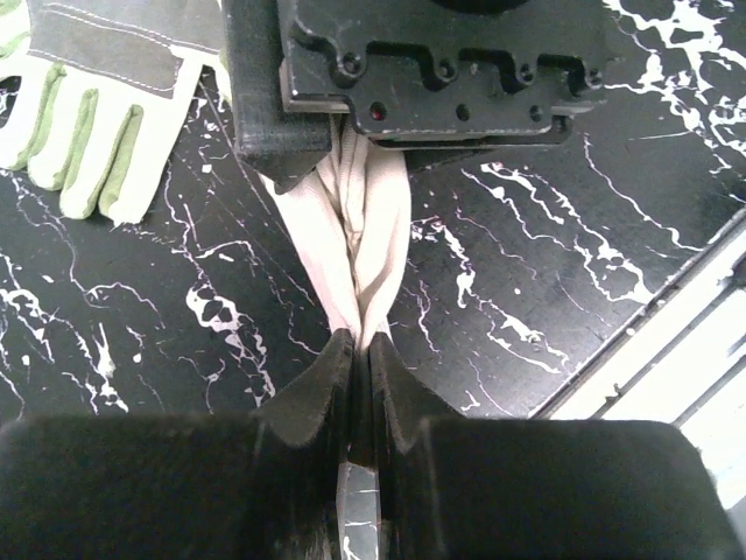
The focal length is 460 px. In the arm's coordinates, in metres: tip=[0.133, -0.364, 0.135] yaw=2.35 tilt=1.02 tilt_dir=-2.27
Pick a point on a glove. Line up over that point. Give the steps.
Glove: pixel (345, 216)
Going straight down, the gripper lands at: (396, 346)
Offset right in the image ~ -0.004 m
Offset up in the image ~ 0.041 m
Image right, in the arm's axes = (cos(yaw), sin(yaw)) = (cos(2.35), sin(2.35)) = (-0.703, 0.711)
Image up, in the arm's axes = (-sin(yaw), cos(yaw)) = (-0.711, -0.703)
Move = offset right * image right + offset up * image up = -0.004 * (-0.703, 0.711) + 0.041 * (-0.711, -0.703) = (-0.026, -0.032) m
Target = tip + move = (0.133, -0.364) + (-0.026, -0.032) = (0.107, -0.396) m
Length of the move = sqrt((-0.026)**2 + (-0.032)**2) = 0.041 m
Lined up before the move (within 0.02 m)? 0.041 >= 0.02, so no
